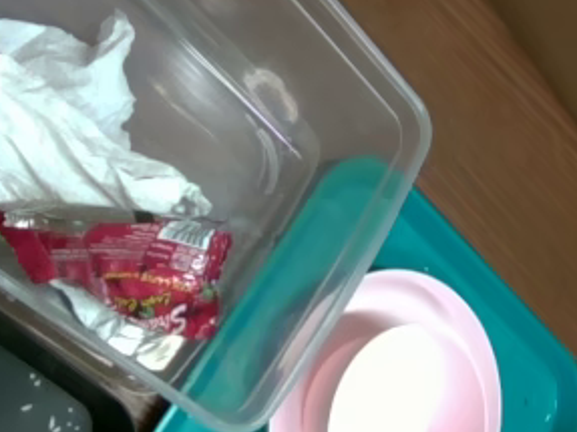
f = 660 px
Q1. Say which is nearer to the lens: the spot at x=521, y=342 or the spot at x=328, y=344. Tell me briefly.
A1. The closer one is the spot at x=328, y=344.

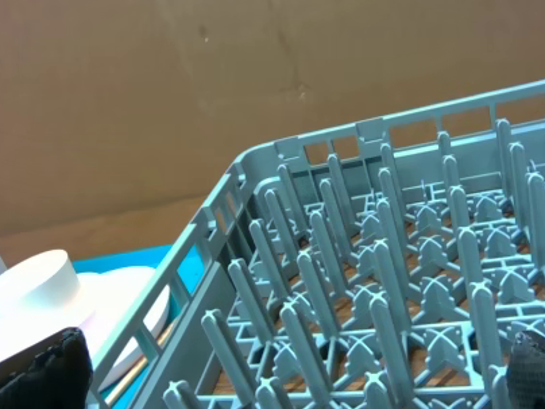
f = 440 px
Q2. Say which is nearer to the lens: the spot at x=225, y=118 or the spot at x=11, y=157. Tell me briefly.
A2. The closer one is the spot at x=225, y=118.

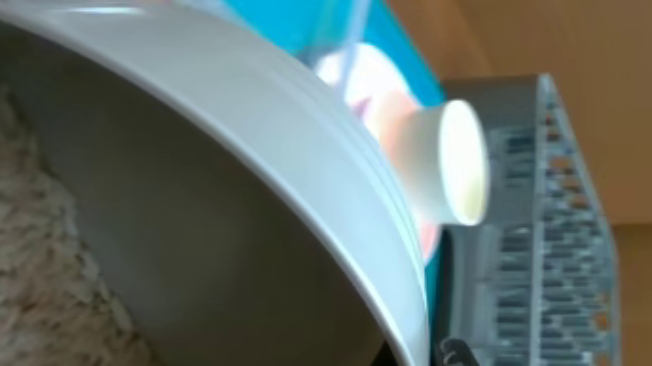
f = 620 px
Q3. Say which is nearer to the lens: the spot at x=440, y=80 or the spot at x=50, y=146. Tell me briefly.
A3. The closer one is the spot at x=50, y=146.

